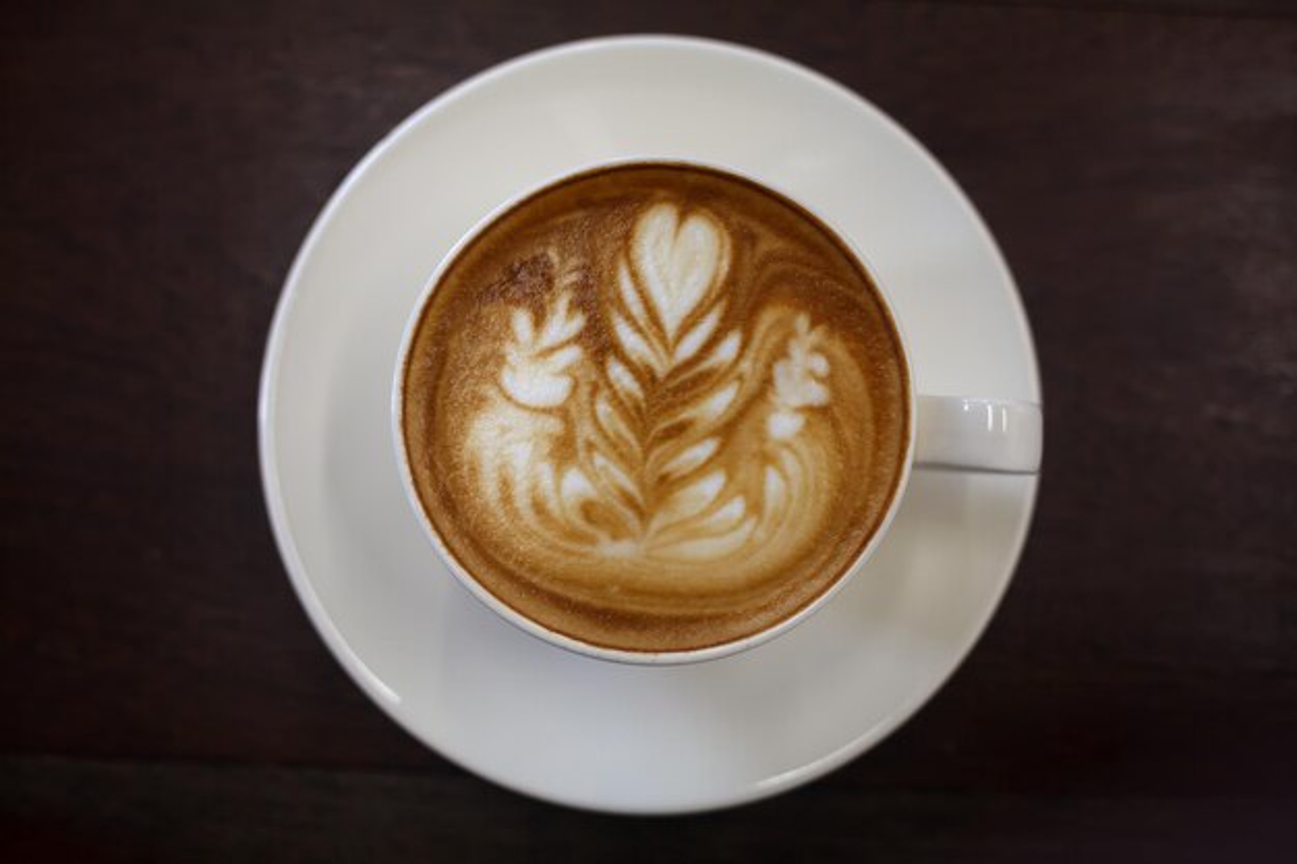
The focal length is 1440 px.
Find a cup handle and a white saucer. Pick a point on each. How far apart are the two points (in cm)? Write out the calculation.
Cup handle: at (978, 434), depth ≈ 26.7 cm
White saucer: at (533, 678), depth ≈ 29.2 cm
Gap across the image ≈ 9.8 cm
Depth gap = 29.2 - 26.7 = 2.5 cm
Straight-line distance = √(gap across the image² + depth gap²) = √(9.8² + 2.5²) = 10.1 cm
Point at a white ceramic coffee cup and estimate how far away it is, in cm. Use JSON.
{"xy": [927, 444], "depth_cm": 27.2}
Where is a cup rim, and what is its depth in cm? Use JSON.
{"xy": [535, 624], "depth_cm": 26.5}
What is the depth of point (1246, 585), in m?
0.335
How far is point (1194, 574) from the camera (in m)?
0.335
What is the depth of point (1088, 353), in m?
0.336
